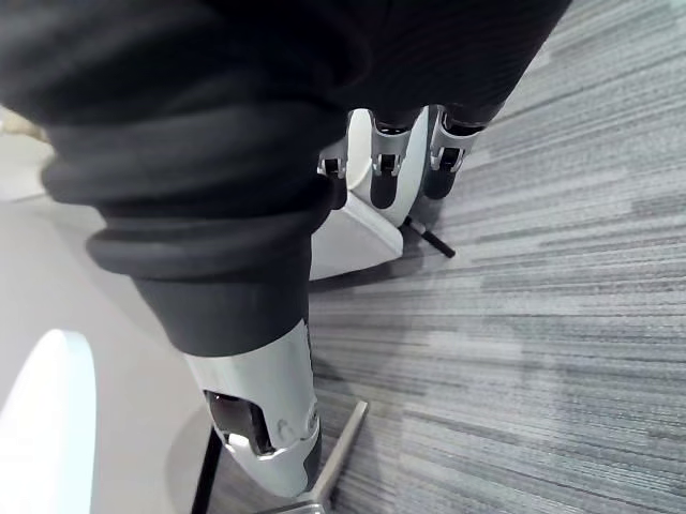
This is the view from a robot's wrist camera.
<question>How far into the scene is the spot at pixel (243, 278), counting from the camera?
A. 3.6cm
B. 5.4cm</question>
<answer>B</answer>
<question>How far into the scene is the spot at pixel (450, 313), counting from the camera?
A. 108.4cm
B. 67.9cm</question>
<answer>B</answer>
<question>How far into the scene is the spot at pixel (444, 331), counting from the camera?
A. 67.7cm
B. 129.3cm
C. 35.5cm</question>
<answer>A</answer>
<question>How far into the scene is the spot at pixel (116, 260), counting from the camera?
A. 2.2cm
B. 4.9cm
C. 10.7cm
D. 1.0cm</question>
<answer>B</answer>
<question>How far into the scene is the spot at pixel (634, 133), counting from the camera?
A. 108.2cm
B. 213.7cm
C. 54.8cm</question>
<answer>C</answer>
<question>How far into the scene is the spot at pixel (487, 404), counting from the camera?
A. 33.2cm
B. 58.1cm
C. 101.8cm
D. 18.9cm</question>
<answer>B</answer>
